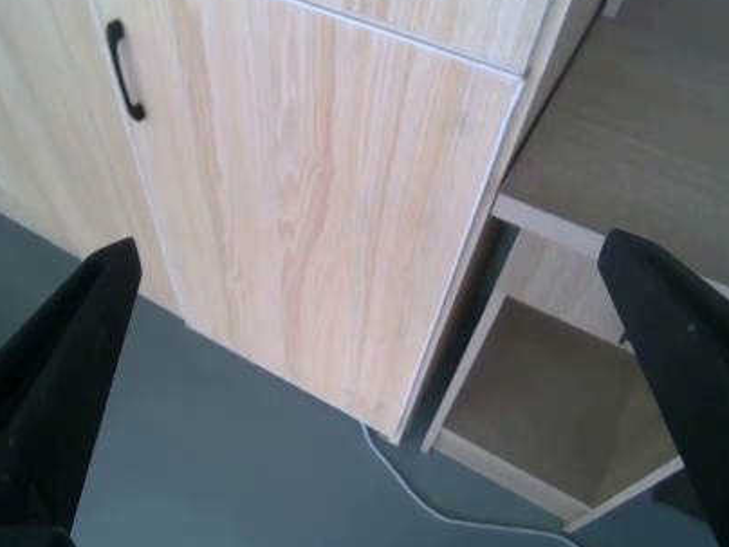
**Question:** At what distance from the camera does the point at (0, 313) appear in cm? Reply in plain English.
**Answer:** Approximately 113.6 cm.

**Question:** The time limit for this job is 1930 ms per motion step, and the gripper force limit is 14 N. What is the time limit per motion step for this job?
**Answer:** The time limit is 1930 ms per motion step.

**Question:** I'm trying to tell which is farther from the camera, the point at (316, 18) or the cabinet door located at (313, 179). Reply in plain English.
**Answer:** The cabinet door located at (313, 179) is deeper.

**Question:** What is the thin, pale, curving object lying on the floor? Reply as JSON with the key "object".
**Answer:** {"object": "cable"}

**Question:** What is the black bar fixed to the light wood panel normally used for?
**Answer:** Pulling the door open

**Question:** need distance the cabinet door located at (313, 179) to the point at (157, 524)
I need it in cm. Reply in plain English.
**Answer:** Close to 67.8 cm.

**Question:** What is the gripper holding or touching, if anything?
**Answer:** Nothing

